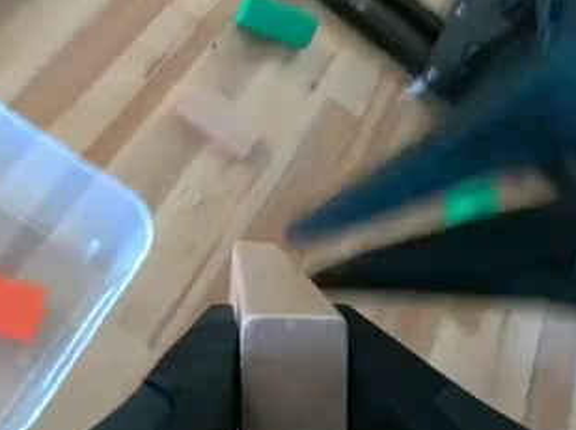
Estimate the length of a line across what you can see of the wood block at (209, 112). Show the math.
Real span ≈ 6.3 cm
Opposite edges: (184, 93), (252, 146)
Apparent span = √((252 - 184)² + (146 - 93)²) = 86 px
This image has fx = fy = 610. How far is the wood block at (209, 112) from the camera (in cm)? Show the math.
Distance from the camera = focal length · real span / apparent span = 610 · 6.3 / 86 = 44.7 cm
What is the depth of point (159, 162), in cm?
41.2
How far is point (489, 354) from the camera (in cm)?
45.8
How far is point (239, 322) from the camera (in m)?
0.089
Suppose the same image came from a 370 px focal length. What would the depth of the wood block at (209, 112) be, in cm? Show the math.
Distance from the camera = focal length · real span / apparent span = 370 · 6.3 / 86 = 27.1 cm
